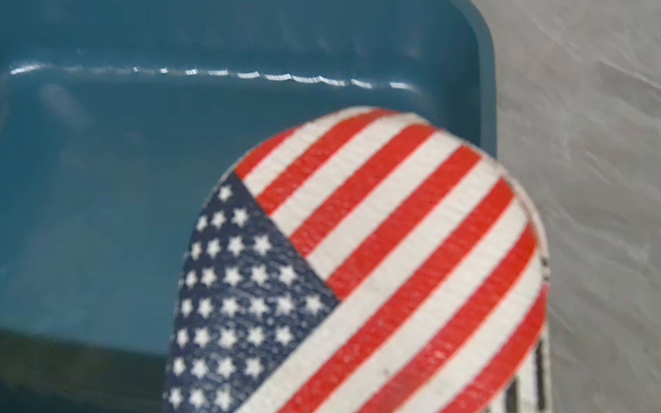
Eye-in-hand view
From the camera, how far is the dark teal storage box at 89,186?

About 30.9 centimetres from the camera.

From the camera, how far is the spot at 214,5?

About 29.2 centimetres from the camera.

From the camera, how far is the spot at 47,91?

About 33.8 centimetres from the camera.

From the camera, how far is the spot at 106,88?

About 33.4 centimetres from the camera.

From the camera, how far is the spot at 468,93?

About 26.1 centimetres from the camera.

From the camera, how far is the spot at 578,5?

About 33.7 centimetres from the camera.

